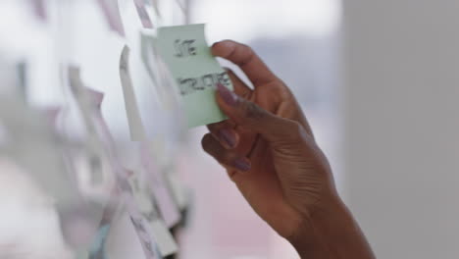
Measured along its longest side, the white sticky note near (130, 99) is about 7.1 cm.
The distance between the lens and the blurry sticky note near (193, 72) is 72.1 cm.
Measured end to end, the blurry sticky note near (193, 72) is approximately 7.9 cm.
